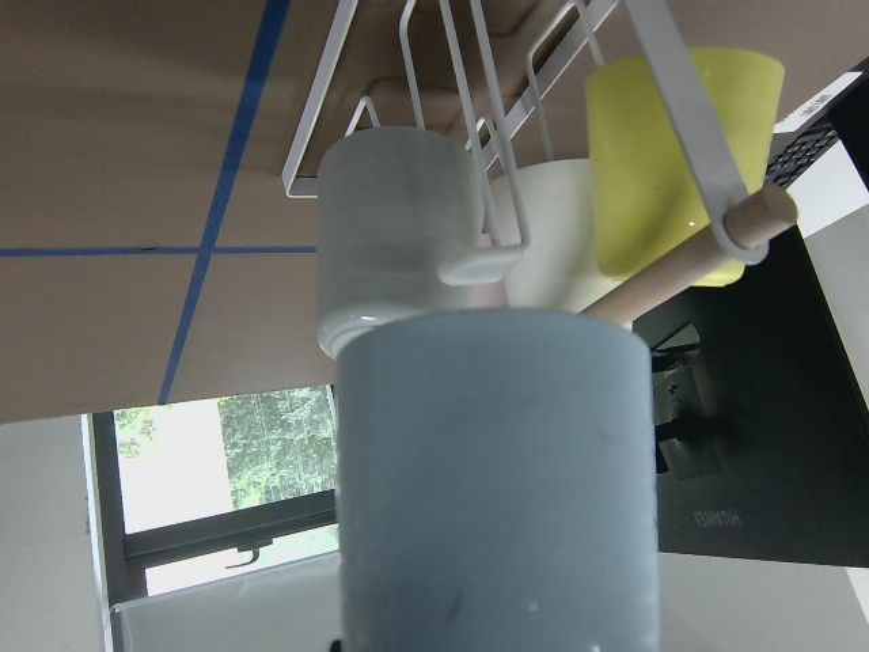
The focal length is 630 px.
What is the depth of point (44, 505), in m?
1.572
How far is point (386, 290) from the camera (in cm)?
22.3
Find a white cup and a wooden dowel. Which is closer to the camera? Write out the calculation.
White cup: at (496, 433), depth ≈ 10.4 cm
Wooden dowel: at (767, 213), depth ≈ 17.0 cm
Compare the depths: 10.4 < 17.0
Closer: white cup
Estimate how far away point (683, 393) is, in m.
0.755
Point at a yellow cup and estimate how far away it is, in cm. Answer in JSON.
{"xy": [646, 204], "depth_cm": 23.8}
